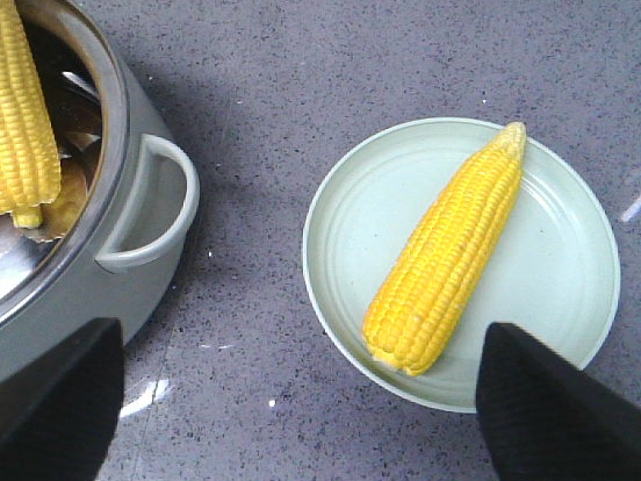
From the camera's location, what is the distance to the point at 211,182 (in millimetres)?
434

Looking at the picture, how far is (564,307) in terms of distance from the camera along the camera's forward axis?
37.7 centimetres

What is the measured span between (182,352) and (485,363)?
301mm

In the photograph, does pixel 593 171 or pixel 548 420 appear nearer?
pixel 548 420

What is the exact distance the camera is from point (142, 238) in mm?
308

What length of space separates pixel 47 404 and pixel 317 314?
0.279m

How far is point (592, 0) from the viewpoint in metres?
0.484

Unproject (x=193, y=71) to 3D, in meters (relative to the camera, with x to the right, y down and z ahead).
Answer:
(-0.105, -0.140, 0.471)

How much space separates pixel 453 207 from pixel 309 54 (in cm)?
19.8

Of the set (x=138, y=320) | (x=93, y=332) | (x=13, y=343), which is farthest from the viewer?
(x=138, y=320)

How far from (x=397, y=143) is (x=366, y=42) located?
115mm

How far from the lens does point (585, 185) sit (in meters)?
0.389

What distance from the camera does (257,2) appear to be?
497mm

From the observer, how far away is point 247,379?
15.01 inches

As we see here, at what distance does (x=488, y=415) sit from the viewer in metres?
0.119

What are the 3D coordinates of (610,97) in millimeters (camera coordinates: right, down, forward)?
(222, -111, 450)

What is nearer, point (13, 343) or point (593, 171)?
point (13, 343)

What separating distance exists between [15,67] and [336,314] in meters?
0.236

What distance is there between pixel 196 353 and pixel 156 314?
4.1 cm

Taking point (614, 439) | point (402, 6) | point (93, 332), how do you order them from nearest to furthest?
1. point (614, 439)
2. point (93, 332)
3. point (402, 6)

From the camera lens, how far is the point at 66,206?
0.364 m

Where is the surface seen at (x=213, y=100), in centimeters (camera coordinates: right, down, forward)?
(-8.7, -11.3, 46.1)

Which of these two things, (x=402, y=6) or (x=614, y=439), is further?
(x=402, y=6)
